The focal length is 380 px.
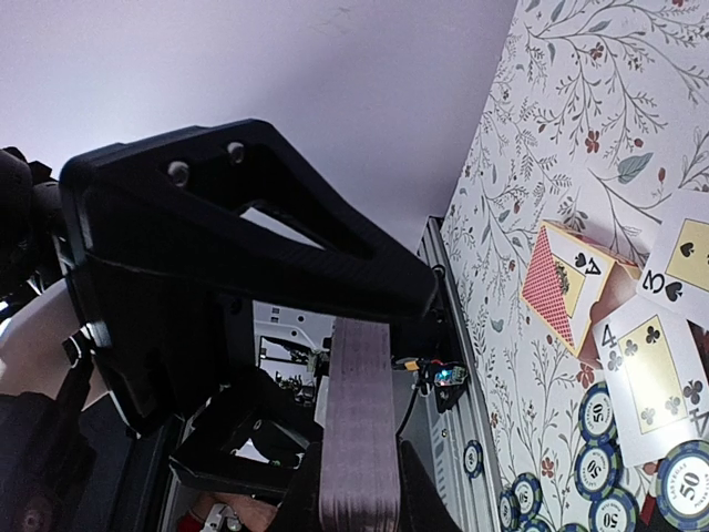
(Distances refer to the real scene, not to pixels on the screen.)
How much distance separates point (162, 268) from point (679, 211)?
22.6 centimetres

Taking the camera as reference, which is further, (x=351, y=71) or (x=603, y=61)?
(x=351, y=71)

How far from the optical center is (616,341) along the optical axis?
17.8cm

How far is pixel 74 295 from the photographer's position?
0.089m

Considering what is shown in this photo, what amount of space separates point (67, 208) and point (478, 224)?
0.414 metres

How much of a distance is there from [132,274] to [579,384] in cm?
25.5

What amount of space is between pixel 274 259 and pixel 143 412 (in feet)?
0.309

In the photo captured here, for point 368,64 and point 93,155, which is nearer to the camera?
point 93,155

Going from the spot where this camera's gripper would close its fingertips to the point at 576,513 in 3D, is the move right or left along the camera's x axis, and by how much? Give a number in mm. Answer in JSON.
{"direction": "right", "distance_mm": 140}

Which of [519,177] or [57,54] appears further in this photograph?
[57,54]

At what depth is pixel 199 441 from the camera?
0.444 feet

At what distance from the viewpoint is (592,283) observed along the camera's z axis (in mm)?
192

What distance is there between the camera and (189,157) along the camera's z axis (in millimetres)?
86

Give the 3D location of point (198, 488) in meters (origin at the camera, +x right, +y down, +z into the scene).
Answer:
(-0.066, 0.093, 0.129)

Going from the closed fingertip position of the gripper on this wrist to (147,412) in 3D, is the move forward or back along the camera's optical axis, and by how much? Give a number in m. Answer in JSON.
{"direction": "forward", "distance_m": 0.026}

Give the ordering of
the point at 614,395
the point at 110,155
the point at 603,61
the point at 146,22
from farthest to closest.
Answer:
the point at 146,22 > the point at 603,61 > the point at 614,395 > the point at 110,155

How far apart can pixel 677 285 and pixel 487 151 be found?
1.032 ft

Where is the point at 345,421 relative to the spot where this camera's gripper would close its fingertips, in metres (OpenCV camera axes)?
(-0.004, -0.021, -0.023)

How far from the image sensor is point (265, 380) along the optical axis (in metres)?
0.170

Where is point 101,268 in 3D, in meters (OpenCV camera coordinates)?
(-0.064, 0.001, 0.080)

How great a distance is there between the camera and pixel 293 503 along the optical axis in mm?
64

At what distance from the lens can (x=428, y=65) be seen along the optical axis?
0.465 meters

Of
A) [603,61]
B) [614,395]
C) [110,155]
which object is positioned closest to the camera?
[110,155]

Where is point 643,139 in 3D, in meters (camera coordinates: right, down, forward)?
(0.176, -0.077, 0.178)

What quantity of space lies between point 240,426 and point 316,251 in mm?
107

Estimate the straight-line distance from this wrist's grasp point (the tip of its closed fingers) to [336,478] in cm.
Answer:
3.8

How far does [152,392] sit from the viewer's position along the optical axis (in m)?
0.119
